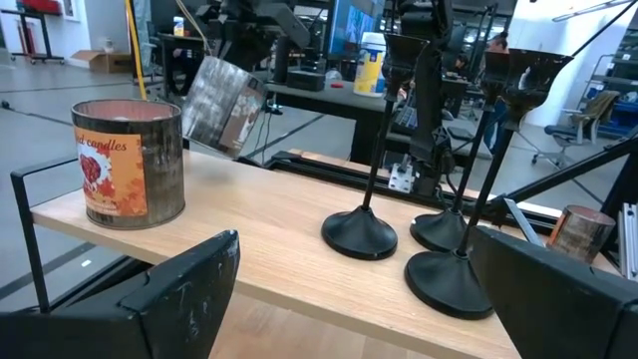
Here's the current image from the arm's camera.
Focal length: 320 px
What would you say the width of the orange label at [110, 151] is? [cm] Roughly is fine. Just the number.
4
